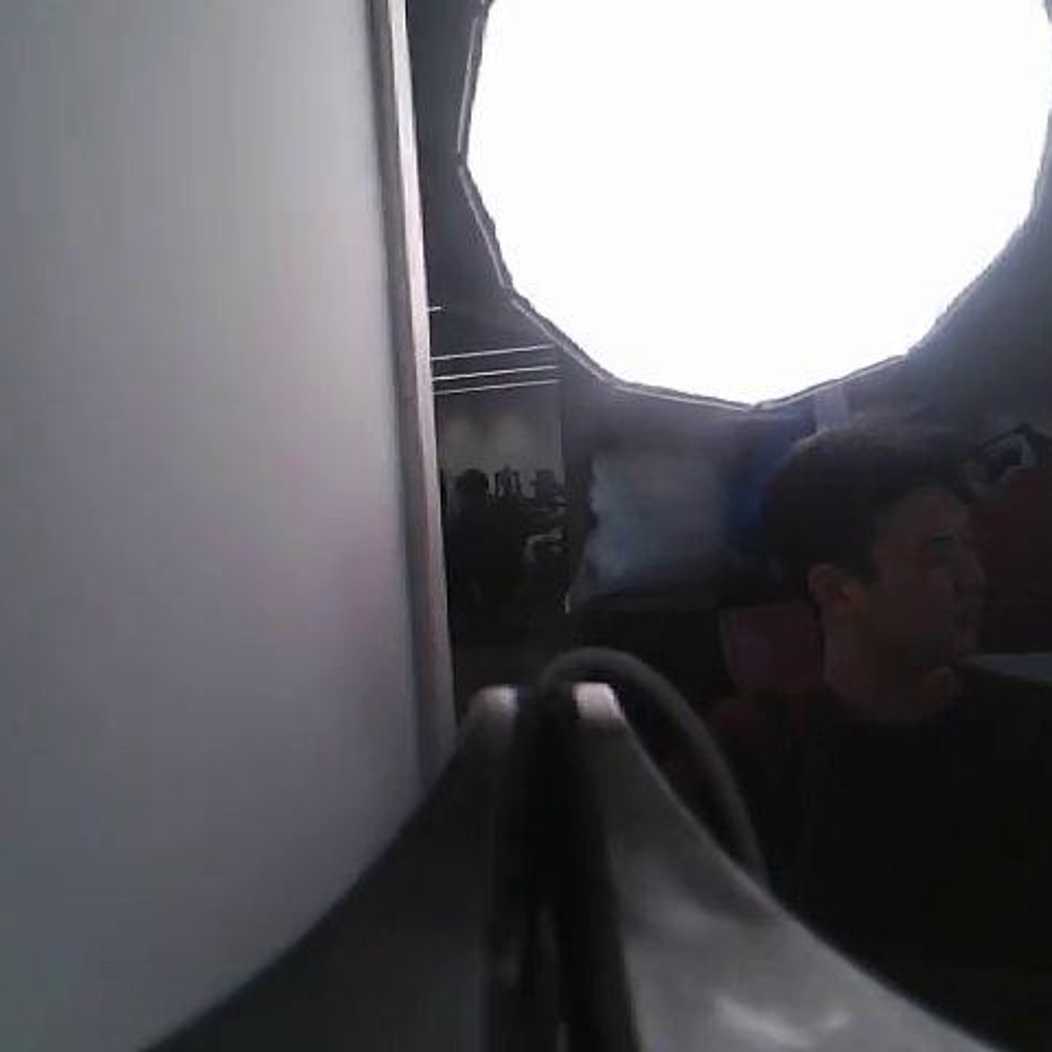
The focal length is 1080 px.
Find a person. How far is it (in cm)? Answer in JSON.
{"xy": [886, 658], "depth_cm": 125.8}
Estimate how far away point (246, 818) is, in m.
1.002
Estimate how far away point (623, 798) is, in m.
0.091
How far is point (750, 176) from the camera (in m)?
1.591
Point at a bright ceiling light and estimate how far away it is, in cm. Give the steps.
Location: (755, 174)
Opposite edges: (483, 201), (1028, 201)
Apparent size = 1028 - 483 = 545 px
Real size ~ 79.5 cm
Distance from the camera = focal length * real size / apparent size = 1080 * 79.5 / 545 = 157.5 cm
